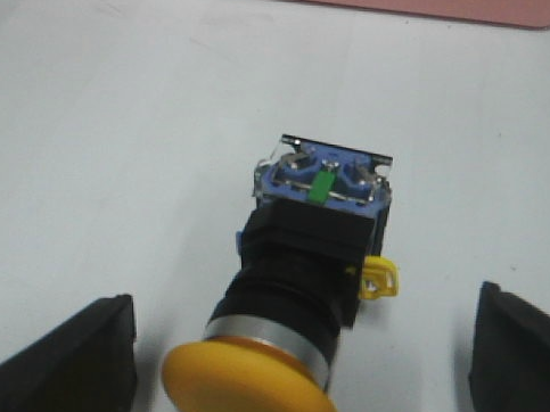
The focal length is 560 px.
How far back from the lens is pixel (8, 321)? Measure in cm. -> 16.0
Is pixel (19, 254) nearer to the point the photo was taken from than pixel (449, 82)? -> yes
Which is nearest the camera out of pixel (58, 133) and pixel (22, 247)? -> pixel (22, 247)
